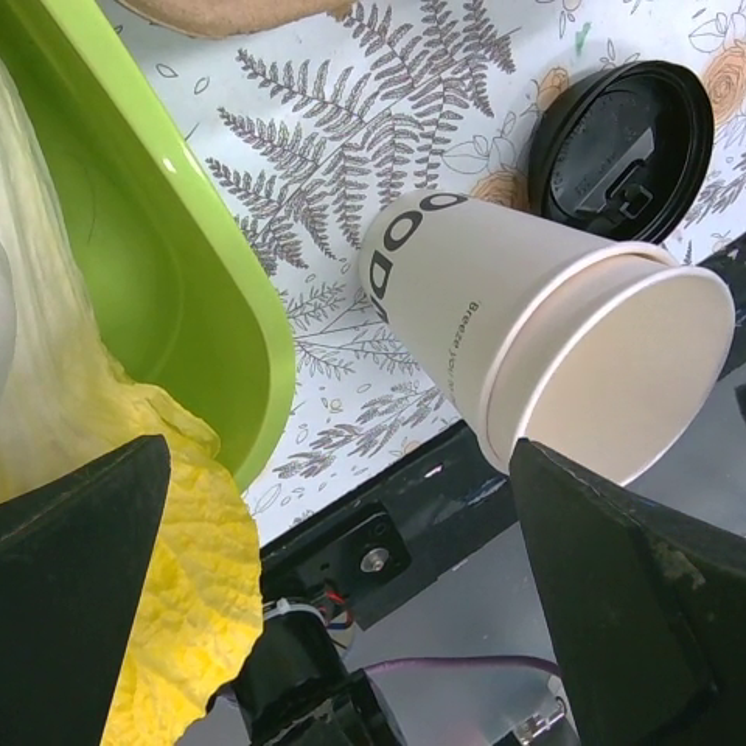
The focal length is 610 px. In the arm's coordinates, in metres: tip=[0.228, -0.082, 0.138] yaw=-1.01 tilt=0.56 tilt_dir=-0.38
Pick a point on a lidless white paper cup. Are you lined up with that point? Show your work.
Lidless white paper cup: at (569, 341)
Where the gripper would land: (275, 369)
Gap right in the picture ≈ 0.066 m
Gap up in the picture ≈ 0.018 m
Picture right, in the arm's axes = (cos(yaw), sin(yaw)) = (cos(-1.01), sin(-1.01)) = (0.532, -0.847)
Picture up, in the arm's axes = (-sin(yaw), cos(yaw)) = (0.847, 0.532)
Move = gap right × picture right + gap up × picture up = 0.066 × (0.532, -0.847) + 0.018 × (0.847, 0.532) = (0.050, -0.046) m
New position = tip + move = (0.228, -0.082) + (0.050, -0.046) = (0.278, -0.128) m
Distance to move = √(0.050² + (-0.046)²) = 0.068 m
Lined up (within 0.02 m)? 0.068 ≥ 0.02, so no
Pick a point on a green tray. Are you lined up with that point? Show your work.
Green tray: at (190, 311)
Where the gripper would land: (275, 369)
Gap right in the picture ≈ -0.011 m
Gap up in the picture ≈ -0.003 m
Picture right, in the arm's axes = (cos(yaw), sin(yaw)) = (cos(-1.01), sin(-1.01)) = (0.532, -0.847)
Picture up, in the arm's axes = (-sin(yaw), cos(yaw)) = (0.847, 0.532)
Move = gap right × picture right + gap up × picture up = -0.011 × (0.532, -0.847) + (-0.003) × (0.847, 0.532) = (-0.008, 0.008) m
New position = tip + move = (0.228, -0.082) + (-0.008, 0.008) = (0.220, -0.074) m
Distance to move = √((-0.008)² + 0.008²) = 0.011 m
Lined up (within 0.02 m)? 0.011 < 0.02, so yes
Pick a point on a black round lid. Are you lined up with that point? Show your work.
Black round lid: at (622, 148)
Where the gripper would land: (275, 369)
Gap right in the picture ≈ 0.199 m
Gap up in the picture ≈ 0.036 m
Picture right, in the arm's axes = (cos(yaw), sin(yaw)) = (cos(-1.01), sin(-1.01)) = (0.532, -0.847)
Picture up, in the arm's axes = (-sin(yaw), cos(yaw)) = (0.847, 0.532)
Move = gap right × picture right + gap up × picture up = 0.199 × (0.532, -0.847) + 0.036 × (0.847, 0.532) = (0.136, -0.149) m
New position = tip + move = (0.228, -0.082) + (0.136, -0.149) = (0.364, -0.231) m
Distance to move = √(0.136² + (-0.149)²) = 0.202 m
Lined up (within 0.02 m)? 0.202 ≥ 0.02, so no
